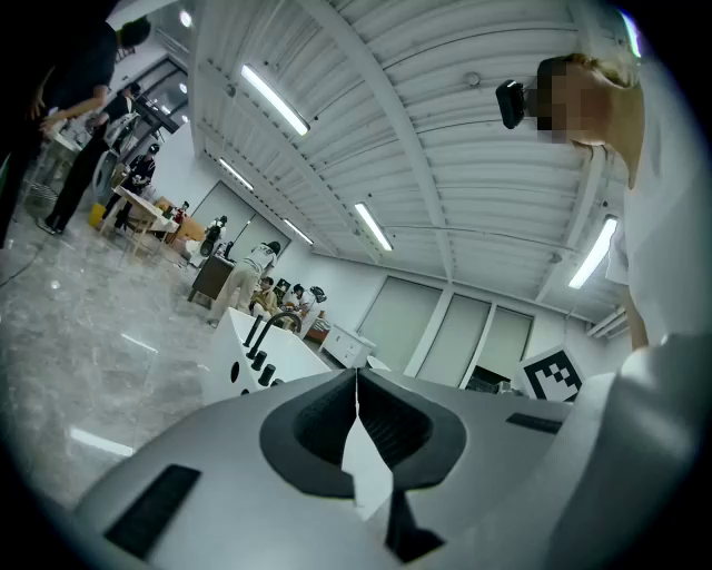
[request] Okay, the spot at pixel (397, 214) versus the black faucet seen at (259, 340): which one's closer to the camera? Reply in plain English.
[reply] Going with the black faucet seen at (259, 340).
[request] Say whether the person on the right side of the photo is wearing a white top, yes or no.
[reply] Yes
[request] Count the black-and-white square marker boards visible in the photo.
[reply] One
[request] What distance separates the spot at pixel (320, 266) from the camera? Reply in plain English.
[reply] I'd estimate 592 cm.
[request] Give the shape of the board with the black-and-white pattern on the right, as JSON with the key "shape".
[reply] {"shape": "square"}
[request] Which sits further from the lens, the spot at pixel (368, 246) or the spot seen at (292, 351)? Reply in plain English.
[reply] That would be the spot at pixel (368, 246).
